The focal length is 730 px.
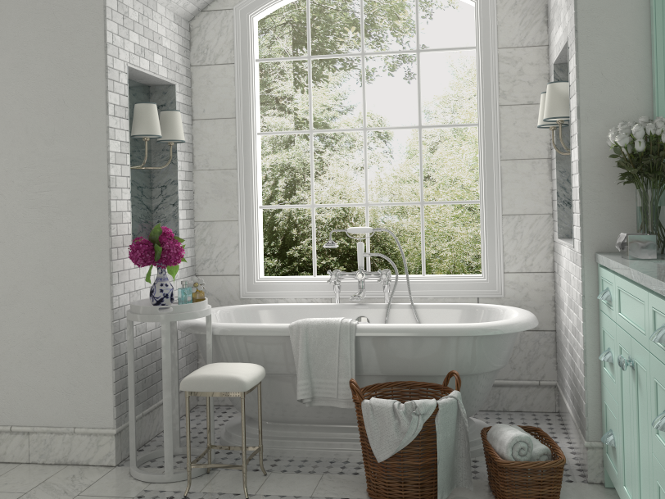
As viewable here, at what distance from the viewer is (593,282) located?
3.57m

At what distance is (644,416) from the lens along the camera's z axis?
2.68 meters

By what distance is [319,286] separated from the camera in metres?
5.07

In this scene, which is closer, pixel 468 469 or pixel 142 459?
pixel 468 469

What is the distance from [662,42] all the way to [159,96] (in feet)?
10.4

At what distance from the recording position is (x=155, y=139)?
494 centimetres

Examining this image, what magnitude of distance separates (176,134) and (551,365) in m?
2.88

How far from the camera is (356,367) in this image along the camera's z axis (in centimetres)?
402

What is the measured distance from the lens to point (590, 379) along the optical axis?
3.61 m

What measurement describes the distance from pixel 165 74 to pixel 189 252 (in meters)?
1.24

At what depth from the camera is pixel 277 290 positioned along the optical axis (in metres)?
5.14

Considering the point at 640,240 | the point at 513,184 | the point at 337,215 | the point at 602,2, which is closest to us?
the point at 640,240

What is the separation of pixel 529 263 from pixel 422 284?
73 centimetres

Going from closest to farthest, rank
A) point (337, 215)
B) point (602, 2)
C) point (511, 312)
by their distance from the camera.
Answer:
point (602, 2) → point (511, 312) → point (337, 215)

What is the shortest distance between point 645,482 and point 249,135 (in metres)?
3.39

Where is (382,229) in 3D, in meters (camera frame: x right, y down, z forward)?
(0.33, -0.13, 4.81)

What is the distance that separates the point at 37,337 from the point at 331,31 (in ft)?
23.2

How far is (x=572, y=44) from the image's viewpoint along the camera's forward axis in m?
3.61

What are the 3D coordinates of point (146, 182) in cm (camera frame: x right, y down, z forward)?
(-125, -45, 488)

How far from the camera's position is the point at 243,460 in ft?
11.8

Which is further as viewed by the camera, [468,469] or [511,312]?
[511,312]

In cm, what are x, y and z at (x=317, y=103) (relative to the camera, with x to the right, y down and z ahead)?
(-21, -206, 1015)

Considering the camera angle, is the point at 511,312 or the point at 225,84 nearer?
the point at 511,312
